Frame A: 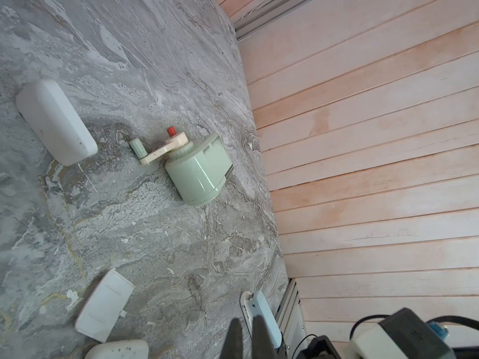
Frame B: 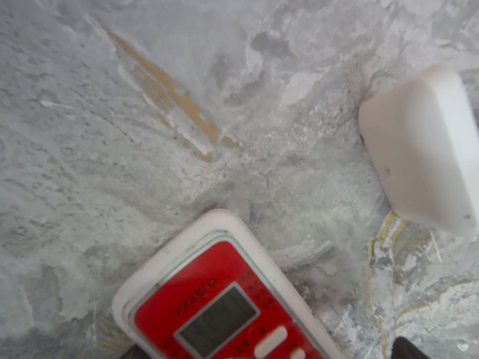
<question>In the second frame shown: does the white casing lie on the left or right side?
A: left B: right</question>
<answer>B</answer>
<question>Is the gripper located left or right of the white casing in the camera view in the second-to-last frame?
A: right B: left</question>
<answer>A</answer>
